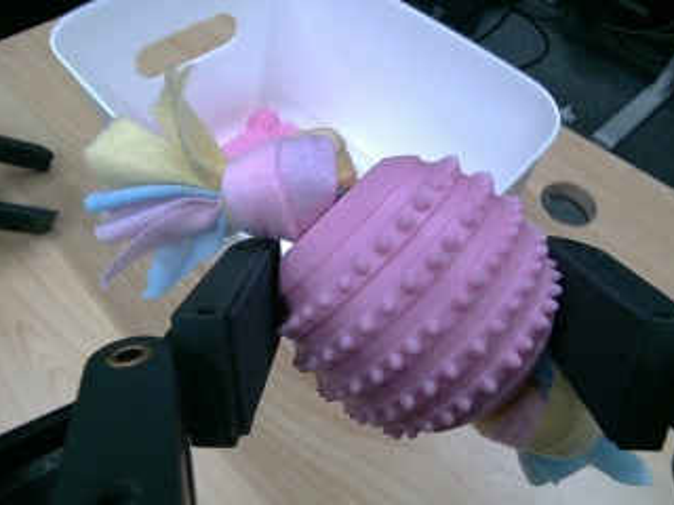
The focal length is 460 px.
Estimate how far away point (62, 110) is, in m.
0.427
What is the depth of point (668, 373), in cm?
7.0
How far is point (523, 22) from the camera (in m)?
1.719
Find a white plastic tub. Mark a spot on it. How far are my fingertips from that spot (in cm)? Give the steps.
Where the fingertips would meet: pixel (410, 278), depth: about 11.2 cm
White plastic tub: pixel (357, 68), depth: about 35.1 cm
Forward = object depth - fingertip depth = 35.1 - 11.2 = 23.9 cm
Right of the fingertips: about -2.2 cm
Down from the fingertips: about -14.8 cm
Straight-line distance = sqrt(forward^2 + right^2 + down^2) = sqrt(23.9^2 + (-2.2)^2 + (-14.8)^2) = 28.2 cm
